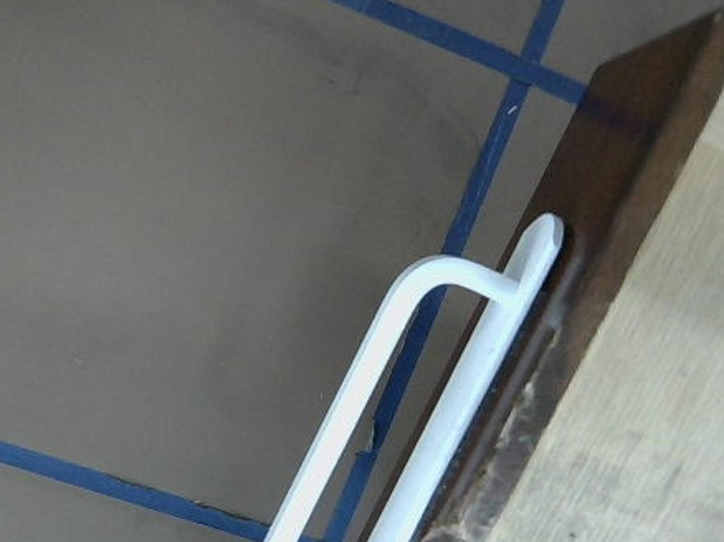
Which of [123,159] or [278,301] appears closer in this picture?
[123,159]

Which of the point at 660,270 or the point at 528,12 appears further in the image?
the point at 528,12

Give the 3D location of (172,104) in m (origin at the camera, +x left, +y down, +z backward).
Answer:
(0.082, -0.072, -0.328)

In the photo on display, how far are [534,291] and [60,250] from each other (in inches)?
8.54

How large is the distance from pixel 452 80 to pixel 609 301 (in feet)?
0.619

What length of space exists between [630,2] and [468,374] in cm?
22.6

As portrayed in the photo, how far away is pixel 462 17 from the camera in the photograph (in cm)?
34.5

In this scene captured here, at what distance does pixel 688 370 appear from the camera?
259mm

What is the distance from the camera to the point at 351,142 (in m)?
0.344

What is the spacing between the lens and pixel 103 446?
0.345 metres

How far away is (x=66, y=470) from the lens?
343 millimetres

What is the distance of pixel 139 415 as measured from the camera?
346mm

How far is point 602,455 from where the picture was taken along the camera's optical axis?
0.856 ft

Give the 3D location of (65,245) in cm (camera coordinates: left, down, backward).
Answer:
(13.0, -1.1, -32.8)

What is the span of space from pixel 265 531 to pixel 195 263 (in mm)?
135

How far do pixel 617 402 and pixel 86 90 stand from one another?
243 mm

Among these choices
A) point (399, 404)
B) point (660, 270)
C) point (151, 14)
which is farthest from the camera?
point (399, 404)

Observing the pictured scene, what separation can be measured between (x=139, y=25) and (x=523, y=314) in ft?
0.697

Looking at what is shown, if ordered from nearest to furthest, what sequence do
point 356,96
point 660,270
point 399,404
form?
point 660,270, point 356,96, point 399,404

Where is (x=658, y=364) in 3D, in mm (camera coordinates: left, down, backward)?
(-98, 31, -258)

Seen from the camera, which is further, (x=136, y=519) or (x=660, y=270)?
(x=136, y=519)

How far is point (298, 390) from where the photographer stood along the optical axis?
1.174 feet

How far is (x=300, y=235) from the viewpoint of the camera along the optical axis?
34.7 cm
